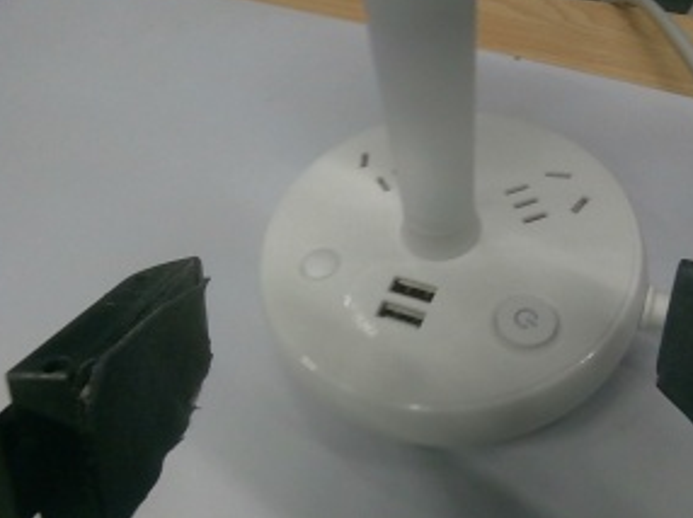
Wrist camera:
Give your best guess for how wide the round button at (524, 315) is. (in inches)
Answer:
0.6 inches
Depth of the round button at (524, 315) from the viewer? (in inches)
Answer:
5.5 inches
